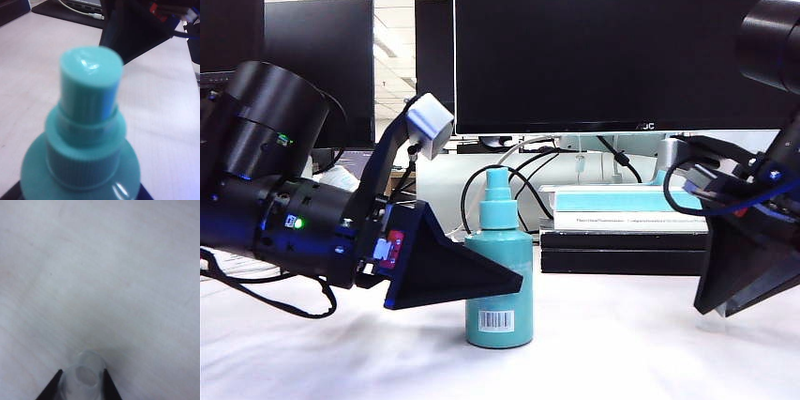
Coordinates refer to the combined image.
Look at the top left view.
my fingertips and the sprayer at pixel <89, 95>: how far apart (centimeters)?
5.5 cm
